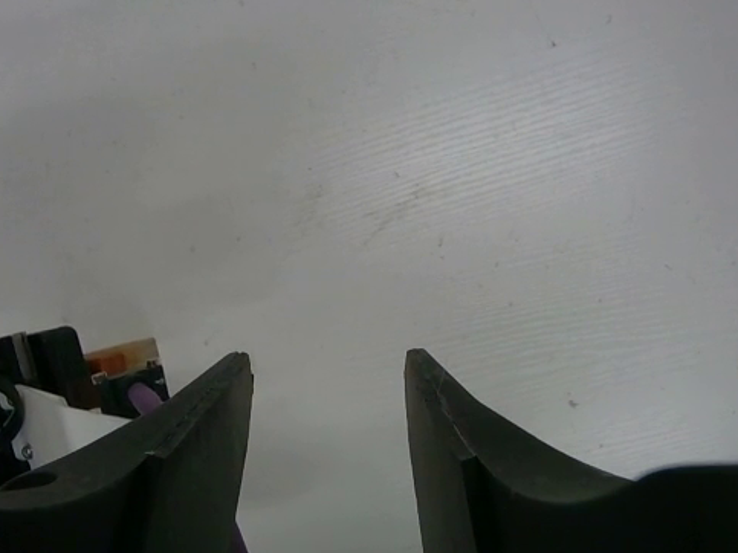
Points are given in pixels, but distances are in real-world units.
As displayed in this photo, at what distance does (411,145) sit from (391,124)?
0.063ft

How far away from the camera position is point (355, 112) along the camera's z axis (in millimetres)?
396

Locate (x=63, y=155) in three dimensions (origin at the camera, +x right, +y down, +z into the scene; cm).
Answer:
(-21.3, -8.5, 41.2)

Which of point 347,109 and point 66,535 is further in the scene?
point 347,109

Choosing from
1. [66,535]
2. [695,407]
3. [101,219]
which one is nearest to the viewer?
[66,535]

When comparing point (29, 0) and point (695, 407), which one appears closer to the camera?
point (695, 407)

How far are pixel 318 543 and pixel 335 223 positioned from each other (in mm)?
211

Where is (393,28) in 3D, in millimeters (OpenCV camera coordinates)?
(16, -162, 395)

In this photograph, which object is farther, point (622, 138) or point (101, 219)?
point (101, 219)

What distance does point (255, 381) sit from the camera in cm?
39.8

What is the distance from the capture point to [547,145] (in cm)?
38.6

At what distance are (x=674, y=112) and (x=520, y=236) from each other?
0.397ft

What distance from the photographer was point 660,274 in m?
0.38

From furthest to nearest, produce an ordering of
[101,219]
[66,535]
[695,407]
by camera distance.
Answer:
[101,219] > [695,407] > [66,535]

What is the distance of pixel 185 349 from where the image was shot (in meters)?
0.40

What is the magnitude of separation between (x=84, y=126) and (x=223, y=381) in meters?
0.36

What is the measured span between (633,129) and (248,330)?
277 mm

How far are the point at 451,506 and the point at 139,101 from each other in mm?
394

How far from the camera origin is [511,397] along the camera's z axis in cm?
38.5

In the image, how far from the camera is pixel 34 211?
0.41m

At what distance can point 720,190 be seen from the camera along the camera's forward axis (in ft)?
1.24

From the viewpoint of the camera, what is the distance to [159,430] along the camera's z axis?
0.306ft

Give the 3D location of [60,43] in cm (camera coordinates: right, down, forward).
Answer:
(-21.6, -16.3, 41.4)
